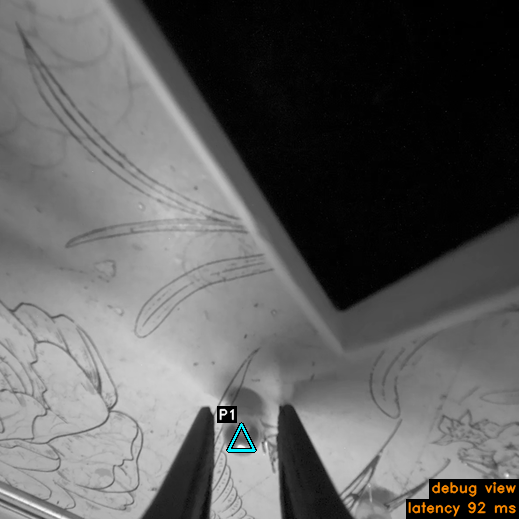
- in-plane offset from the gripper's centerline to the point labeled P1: Left 0.1 inches, down 0.5 inches.
